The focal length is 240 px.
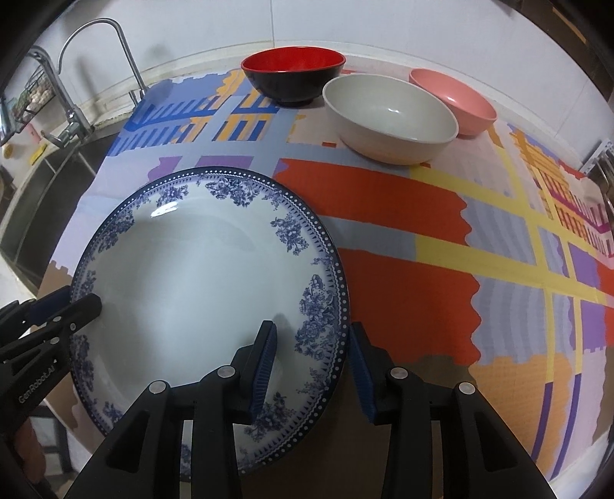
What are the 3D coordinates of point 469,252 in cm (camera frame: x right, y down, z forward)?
(12.9, -1.0, 16.1)

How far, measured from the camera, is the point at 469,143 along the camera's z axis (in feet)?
0.730

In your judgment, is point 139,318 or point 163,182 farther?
point 163,182

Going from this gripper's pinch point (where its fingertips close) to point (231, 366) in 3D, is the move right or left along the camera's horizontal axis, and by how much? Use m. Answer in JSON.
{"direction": "left", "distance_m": 0.030}

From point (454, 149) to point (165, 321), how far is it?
32.2 cm

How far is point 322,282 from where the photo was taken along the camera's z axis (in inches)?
4.93

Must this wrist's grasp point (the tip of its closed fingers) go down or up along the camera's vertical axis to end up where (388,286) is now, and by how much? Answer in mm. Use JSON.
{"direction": "up", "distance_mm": 22}

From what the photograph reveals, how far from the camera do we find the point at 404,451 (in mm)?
41

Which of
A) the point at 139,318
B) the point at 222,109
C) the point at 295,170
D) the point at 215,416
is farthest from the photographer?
the point at 222,109

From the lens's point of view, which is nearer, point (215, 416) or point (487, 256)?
point (215, 416)

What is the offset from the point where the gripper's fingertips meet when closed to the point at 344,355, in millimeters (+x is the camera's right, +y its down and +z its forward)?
(15, 6, -23)

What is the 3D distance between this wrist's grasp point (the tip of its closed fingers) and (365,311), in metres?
0.037

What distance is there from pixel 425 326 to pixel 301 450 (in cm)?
11.0

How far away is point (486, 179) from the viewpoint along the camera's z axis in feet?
0.651

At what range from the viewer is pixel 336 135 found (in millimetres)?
213

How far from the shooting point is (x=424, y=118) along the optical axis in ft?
0.620

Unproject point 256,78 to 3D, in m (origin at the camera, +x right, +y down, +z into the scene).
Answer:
(-0.055, -0.190, 0.181)

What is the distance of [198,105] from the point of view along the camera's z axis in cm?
25.3

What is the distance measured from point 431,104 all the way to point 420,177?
0.283ft

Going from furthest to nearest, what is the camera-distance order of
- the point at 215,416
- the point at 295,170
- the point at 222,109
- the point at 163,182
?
the point at 222,109 > the point at 295,170 > the point at 163,182 > the point at 215,416

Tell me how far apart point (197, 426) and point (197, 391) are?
0.049ft

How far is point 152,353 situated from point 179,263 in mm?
64

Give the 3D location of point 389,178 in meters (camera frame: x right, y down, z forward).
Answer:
(0.069, -0.076, 0.189)

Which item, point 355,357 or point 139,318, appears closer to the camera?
point 355,357

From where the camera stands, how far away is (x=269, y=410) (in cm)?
9.4

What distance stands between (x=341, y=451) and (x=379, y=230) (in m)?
0.153

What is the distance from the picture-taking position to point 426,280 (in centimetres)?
15.2
